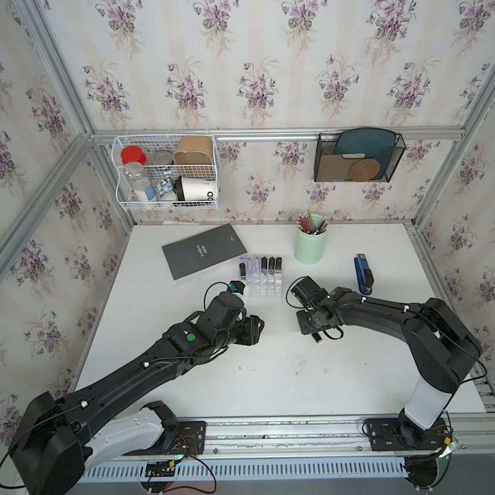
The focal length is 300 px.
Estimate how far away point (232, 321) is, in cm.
61.5
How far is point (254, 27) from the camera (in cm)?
77.8
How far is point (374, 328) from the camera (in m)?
0.589
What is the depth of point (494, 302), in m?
0.895
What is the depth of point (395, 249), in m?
1.134
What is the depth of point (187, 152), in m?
0.905
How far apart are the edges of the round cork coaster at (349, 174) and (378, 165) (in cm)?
9.6
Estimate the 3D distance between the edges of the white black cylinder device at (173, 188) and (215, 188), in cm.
12.6
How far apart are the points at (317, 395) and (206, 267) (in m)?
0.525
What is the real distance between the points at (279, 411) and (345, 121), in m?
0.880
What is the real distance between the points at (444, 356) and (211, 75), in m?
0.881
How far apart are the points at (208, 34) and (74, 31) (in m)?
0.346
